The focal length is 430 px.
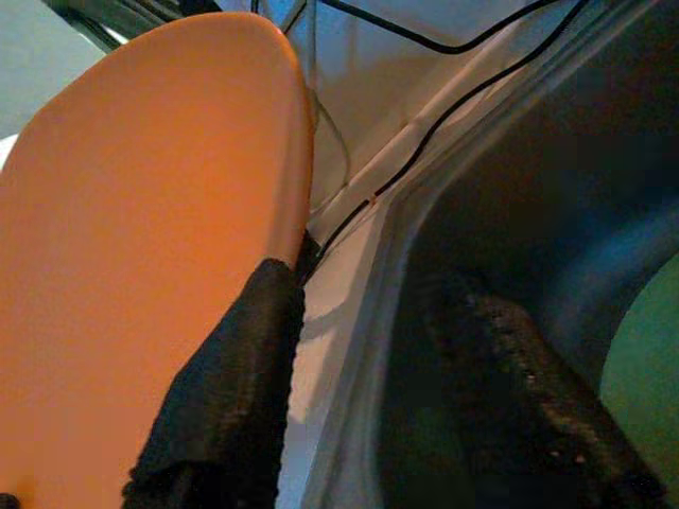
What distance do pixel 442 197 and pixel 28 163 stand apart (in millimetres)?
308

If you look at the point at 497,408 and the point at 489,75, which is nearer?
the point at 497,408

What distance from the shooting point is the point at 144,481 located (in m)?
0.06

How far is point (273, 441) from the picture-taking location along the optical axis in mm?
64

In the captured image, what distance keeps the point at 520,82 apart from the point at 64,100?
1.155 ft

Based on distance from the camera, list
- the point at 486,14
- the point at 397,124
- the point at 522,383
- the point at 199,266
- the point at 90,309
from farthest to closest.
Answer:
the point at 397,124, the point at 486,14, the point at 90,309, the point at 199,266, the point at 522,383

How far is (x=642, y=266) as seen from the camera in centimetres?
35.7

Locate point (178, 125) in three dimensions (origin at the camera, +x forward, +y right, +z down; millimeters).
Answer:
(198, -75, -59)

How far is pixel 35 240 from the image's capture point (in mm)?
234

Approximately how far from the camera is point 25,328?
8.44 inches

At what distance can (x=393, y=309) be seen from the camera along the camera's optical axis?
30.8cm

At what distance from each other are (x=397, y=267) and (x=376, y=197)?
0.585 feet

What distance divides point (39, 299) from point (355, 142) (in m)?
0.37

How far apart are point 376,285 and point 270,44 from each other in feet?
0.70

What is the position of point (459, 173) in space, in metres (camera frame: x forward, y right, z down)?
(0.381, 0.108, -0.070)

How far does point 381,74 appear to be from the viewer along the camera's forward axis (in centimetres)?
44.6

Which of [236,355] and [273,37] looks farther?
[273,37]

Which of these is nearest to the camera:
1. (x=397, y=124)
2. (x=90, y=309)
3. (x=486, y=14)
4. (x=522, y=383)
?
(x=522, y=383)

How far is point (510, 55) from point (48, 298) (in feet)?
1.37

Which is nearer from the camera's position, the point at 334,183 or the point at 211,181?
the point at 211,181

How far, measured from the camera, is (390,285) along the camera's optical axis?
0.33 meters

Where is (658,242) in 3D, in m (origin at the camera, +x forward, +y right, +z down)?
(0.352, 0.266, -0.007)

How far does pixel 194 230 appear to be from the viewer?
0.17 metres
